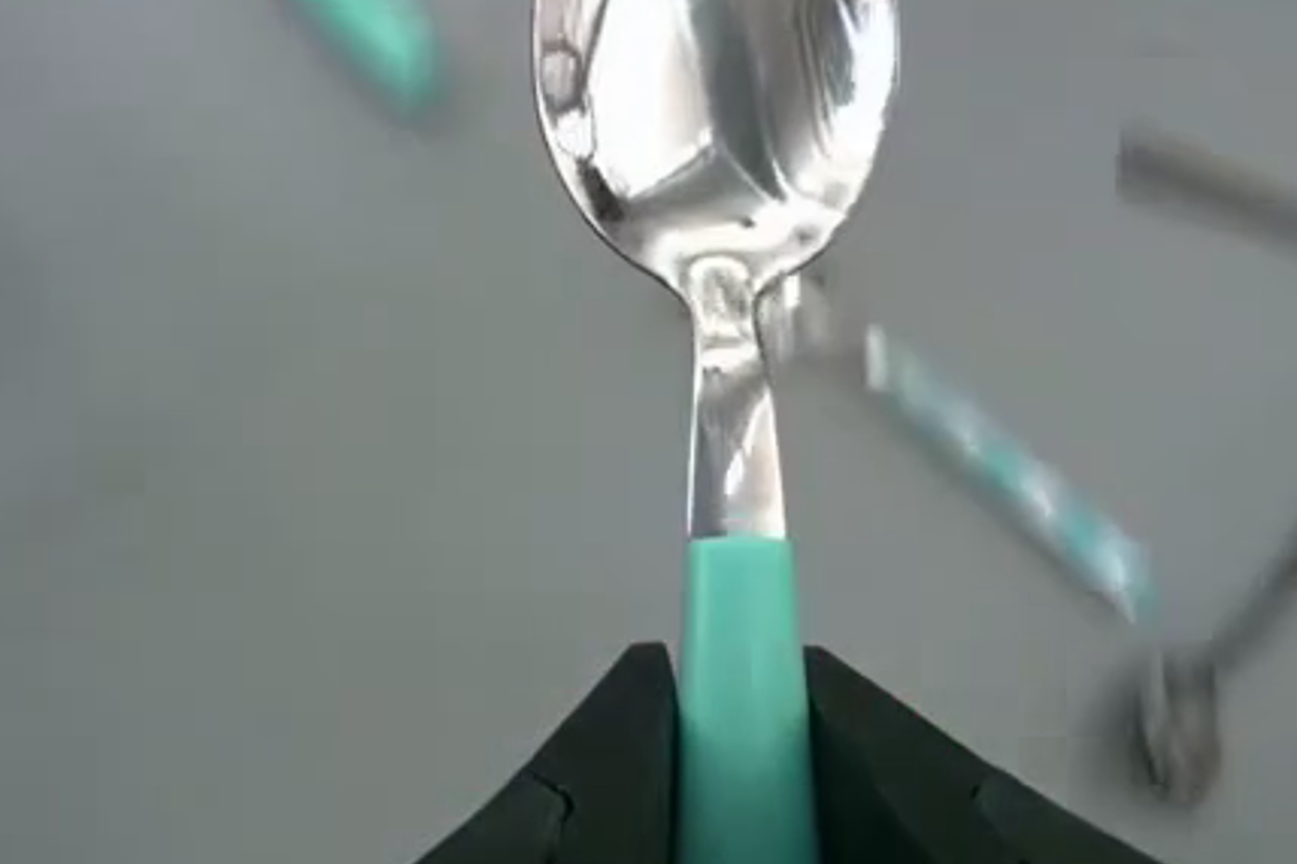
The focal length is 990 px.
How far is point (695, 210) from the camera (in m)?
0.12
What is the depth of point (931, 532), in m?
0.33
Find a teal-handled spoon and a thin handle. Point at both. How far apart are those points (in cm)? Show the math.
Teal-handled spoon: pixel (713, 62), depth ≈ 11.3 cm
Thin handle: pixel (1025, 486), depth ≈ 34.0 cm
Difference in the image plane ≈ 13.3 cm
Depth difference = 34.0 - 11.3 = 22.7 cm
Distance = √(difference in the image plane² + depth difference²) = √(13.3² + 22.7²) = 26.3 cm
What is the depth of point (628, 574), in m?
0.31
